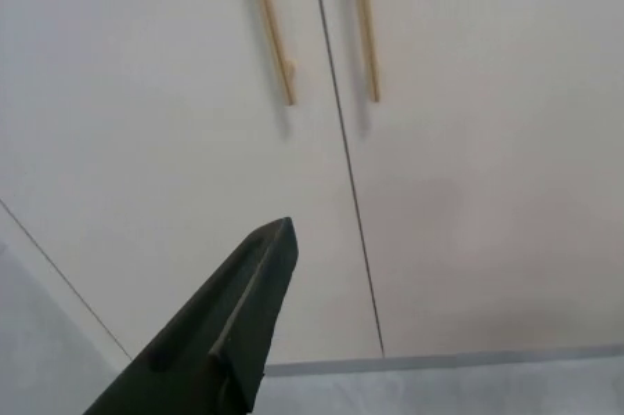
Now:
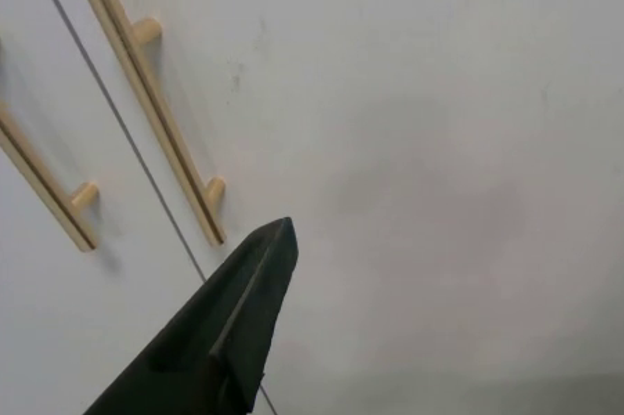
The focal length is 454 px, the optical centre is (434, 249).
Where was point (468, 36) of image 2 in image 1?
out of view
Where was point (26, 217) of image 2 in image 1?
[255, 77]
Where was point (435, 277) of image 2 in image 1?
[504, 136]
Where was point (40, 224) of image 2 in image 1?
[262, 83]
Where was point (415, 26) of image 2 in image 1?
out of view
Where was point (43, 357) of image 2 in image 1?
[224, 200]
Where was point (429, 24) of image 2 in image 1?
out of view
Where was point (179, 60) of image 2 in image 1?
out of view
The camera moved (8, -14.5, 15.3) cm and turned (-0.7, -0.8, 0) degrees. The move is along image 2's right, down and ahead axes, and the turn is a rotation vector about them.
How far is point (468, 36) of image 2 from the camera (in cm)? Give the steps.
In image 1: out of view, so can't triangulate
Depth: about 20.9 cm
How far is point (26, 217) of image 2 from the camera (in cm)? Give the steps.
In image 1: (255, 77)
Lens distortion: too large to triangulate
Depth: about 26.2 cm
